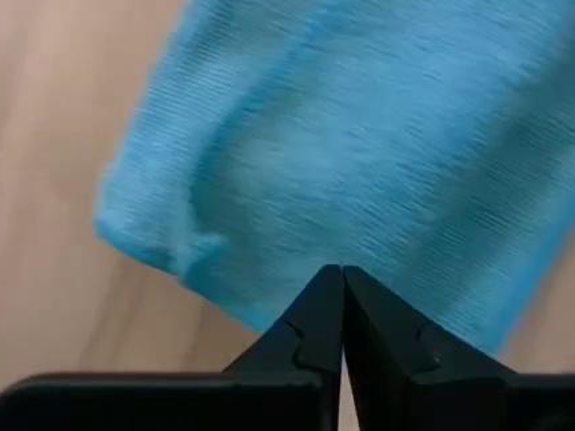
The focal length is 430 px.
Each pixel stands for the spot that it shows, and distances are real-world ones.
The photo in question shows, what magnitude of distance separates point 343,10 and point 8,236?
0.411ft

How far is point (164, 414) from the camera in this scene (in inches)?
1.38

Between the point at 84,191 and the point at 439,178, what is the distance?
107 mm

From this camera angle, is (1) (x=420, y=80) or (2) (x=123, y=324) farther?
(2) (x=123, y=324)

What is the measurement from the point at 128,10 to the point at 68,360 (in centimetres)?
11.3

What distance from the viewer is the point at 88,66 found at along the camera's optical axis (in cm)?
13.0

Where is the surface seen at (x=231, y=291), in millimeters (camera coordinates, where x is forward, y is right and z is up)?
(133, -17, -23)

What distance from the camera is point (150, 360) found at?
14.4 centimetres

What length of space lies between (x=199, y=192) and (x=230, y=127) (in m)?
0.021

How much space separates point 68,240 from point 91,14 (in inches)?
2.72

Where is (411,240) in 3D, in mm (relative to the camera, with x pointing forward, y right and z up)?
(125, 36, -7)

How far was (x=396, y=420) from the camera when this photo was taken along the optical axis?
6.3 centimetres

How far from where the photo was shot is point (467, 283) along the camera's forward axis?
0.419 feet

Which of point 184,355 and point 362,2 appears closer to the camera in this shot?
point 362,2

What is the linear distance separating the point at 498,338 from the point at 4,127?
0.166m

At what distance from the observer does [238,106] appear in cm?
12.3

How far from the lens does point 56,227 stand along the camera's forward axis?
0.458ft

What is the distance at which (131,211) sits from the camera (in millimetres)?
126

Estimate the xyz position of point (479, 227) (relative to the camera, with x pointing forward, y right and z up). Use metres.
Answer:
(0.124, 0.057, -0.004)

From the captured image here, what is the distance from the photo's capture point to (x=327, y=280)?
0.093 m
